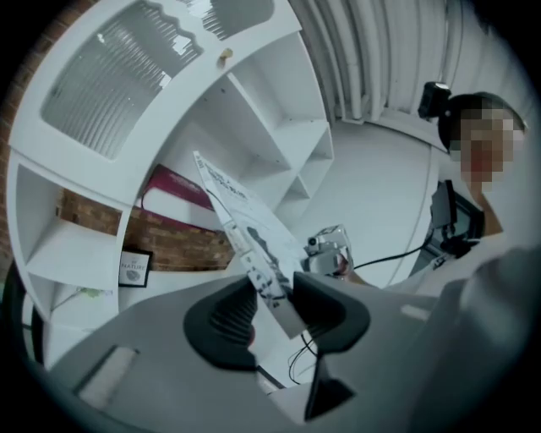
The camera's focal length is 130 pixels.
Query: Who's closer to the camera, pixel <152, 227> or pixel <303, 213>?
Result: pixel <152, 227>
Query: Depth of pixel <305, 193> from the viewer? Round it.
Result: approx. 69 cm
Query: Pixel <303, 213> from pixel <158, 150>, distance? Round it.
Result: approx. 105 cm
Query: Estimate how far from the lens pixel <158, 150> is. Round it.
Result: approx. 16 cm
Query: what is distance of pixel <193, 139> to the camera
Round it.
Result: approx. 39 cm
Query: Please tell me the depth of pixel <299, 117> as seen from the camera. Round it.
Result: approx. 58 cm
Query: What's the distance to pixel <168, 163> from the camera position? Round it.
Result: approx. 36 cm
